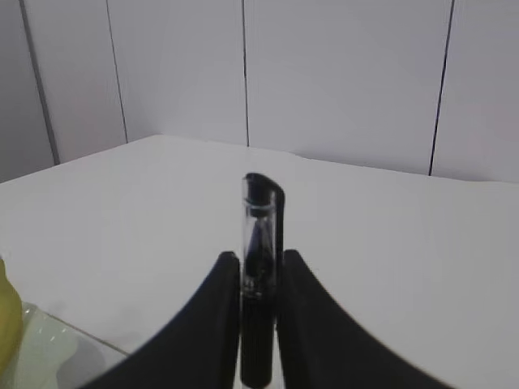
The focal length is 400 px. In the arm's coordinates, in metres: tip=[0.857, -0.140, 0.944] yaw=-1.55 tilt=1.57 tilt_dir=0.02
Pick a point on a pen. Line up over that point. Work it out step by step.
Pen: pixel (259, 268)
Spot straight below the gripper: (257, 262)
Offset right in the picture ≈ 0.001 m
Offset up in the picture ≈ -0.011 m
Picture right, in the arm's axes = (cos(yaw), sin(yaw)) = (cos(-1.55), sin(-1.55)) = (0.021, -1.000)
Picture up, in the arm's axes = (-sin(yaw), cos(yaw)) = (1.000, 0.021)
Move = offset right × picture right + offset up × picture up = 0.001 × (0.021, -1.000) + (-0.011) × (1.000, 0.021) = (-0.011, -0.001) m
Goal = tip + move = (0.857, -0.140) + (-0.011, -0.001) = (0.846, -0.141) m
Distance to move = √((-0.011)² + (-0.001)²) = 0.011 m
Lined up before the move (within 0.02 m)? 0.011 < 0.02, so yes
